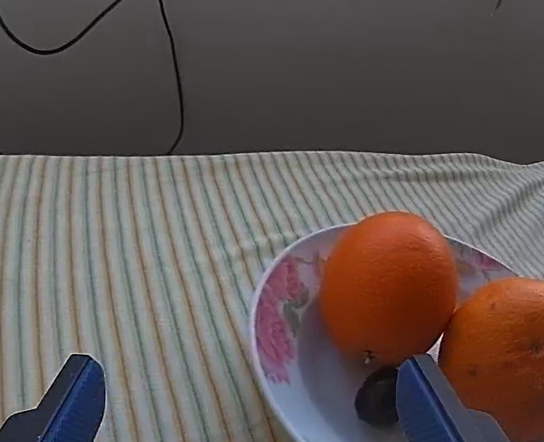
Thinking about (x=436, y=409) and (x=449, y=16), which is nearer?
(x=436, y=409)

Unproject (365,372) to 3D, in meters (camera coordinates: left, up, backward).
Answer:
(-0.045, -0.073, -0.238)

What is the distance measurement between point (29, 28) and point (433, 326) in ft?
1.479

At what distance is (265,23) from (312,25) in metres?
0.054

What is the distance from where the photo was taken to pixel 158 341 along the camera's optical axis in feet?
0.767

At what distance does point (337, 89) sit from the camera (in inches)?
23.93

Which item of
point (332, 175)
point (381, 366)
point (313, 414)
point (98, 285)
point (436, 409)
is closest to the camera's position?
point (436, 409)

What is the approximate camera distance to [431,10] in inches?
22.43

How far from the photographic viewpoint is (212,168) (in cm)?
35.4

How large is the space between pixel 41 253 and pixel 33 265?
1.0cm

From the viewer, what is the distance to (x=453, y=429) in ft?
0.281

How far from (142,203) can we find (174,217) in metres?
0.023

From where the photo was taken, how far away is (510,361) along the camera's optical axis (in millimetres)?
188

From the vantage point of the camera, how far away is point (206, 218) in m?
0.312

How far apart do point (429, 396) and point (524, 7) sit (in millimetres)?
678

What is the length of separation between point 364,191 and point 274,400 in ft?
0.724

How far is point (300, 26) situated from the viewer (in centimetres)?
54.1

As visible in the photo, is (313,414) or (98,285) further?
(98,285)

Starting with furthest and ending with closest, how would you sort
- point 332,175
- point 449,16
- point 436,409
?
point 449,16 > point 332,175 > point 436,409

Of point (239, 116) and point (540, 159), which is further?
point (540, 159)

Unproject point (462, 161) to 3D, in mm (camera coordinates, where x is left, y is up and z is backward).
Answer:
(-169, 53, -433)

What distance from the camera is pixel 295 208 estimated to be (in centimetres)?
34.0

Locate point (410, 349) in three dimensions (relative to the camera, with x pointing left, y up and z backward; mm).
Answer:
(-61, -56, -214)
